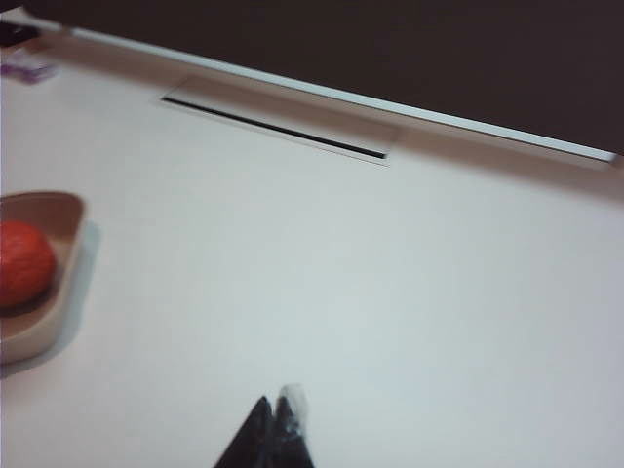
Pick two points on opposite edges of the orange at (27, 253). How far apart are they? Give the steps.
Actual size: about 6.5 cm
Endpoints: (27, 224), (27, 299)
Size in pixels = 299 - 224 = 75 px
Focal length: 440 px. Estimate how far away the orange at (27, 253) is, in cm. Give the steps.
Distance = focal length * actual size / size in pixels = 440 * 6.5 / 75 = 38.1 cm
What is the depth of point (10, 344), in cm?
33.0
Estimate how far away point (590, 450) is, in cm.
34.5
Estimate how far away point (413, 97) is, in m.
0.681
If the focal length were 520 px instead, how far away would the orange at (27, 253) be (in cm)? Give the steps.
Distance = focal length * actual size / size in pixels = 520 * 6.5 / 75 = 45.1 cm
